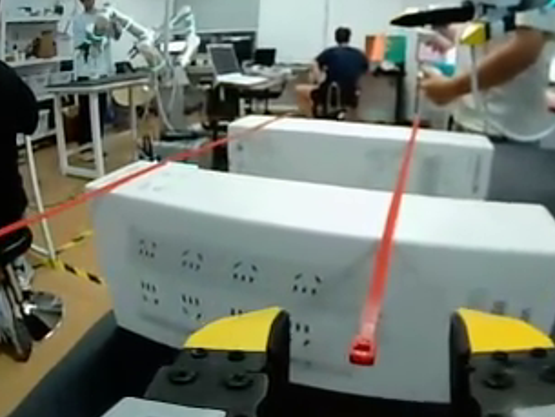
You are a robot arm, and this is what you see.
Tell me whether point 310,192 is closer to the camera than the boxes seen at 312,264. No.
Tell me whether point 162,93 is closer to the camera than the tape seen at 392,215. No.
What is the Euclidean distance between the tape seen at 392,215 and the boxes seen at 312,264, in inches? 1.8 inches.
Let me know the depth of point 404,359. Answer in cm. 18.9 centimetres.
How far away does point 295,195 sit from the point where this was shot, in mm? 216 millimetres.
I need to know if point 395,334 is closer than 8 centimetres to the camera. No.
